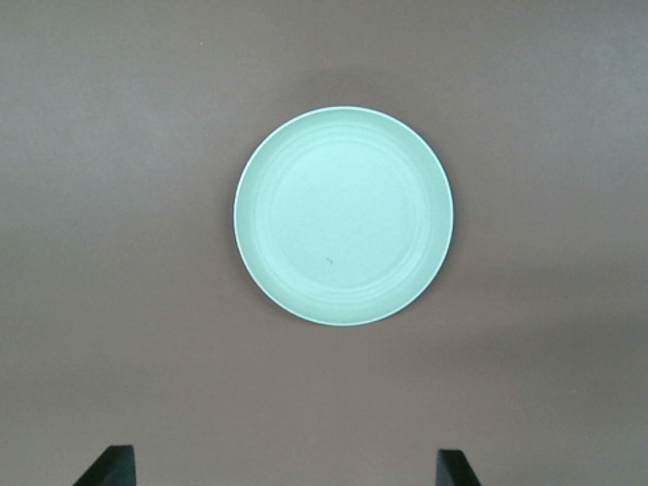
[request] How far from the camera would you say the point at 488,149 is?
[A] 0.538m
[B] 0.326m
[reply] A
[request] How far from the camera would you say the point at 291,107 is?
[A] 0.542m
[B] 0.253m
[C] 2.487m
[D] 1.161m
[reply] A
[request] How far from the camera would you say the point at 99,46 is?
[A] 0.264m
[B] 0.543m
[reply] B
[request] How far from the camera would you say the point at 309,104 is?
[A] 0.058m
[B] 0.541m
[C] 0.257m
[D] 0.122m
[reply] B
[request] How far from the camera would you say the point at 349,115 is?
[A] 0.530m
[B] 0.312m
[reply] A
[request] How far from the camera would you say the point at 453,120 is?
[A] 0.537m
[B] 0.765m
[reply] A
